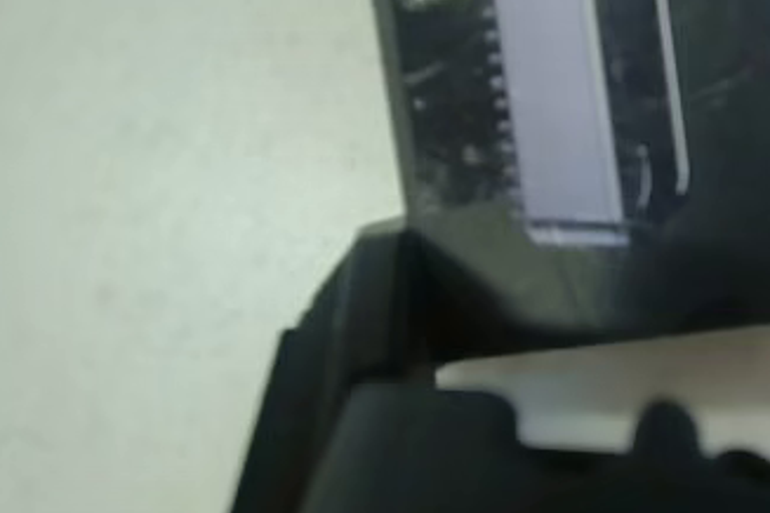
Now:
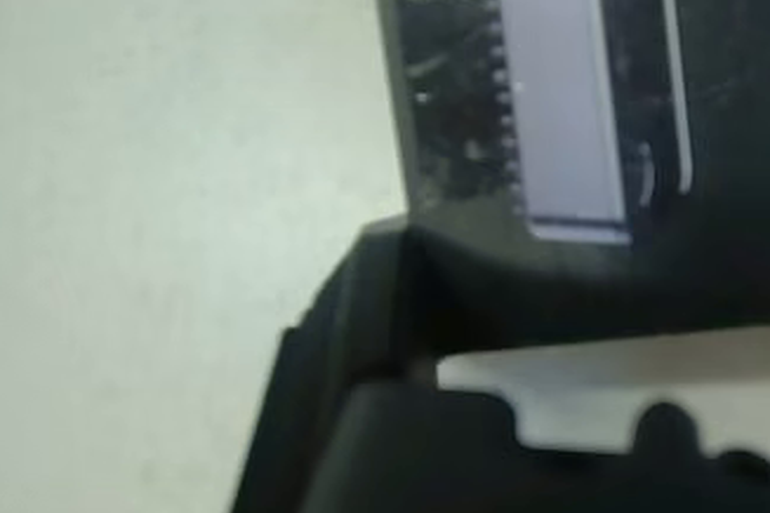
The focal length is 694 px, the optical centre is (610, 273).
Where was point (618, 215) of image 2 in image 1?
moved
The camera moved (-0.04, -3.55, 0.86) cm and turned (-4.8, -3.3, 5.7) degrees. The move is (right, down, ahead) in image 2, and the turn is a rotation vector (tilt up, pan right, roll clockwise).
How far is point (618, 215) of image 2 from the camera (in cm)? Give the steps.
In image 1: it moved, so can't triangulate
Depth by eye ≈ 9.1 cm
